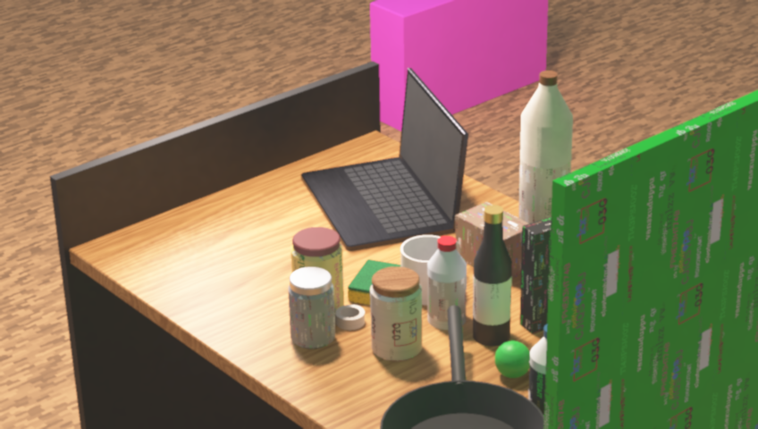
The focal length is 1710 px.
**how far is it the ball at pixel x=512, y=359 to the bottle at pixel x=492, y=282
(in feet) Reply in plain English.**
My estimate is 0.4 ft.

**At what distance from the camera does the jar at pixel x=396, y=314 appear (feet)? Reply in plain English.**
It's roughly 8.6 ft from the lens.

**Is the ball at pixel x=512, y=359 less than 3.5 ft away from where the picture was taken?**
no

